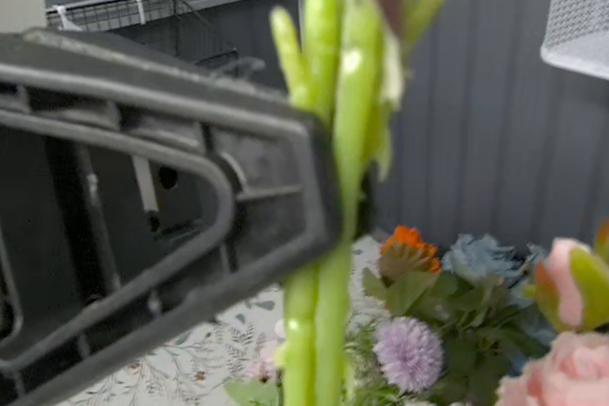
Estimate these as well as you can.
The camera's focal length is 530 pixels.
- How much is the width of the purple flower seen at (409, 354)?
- 2.2 in
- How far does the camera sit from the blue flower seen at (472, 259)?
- 23.4 in
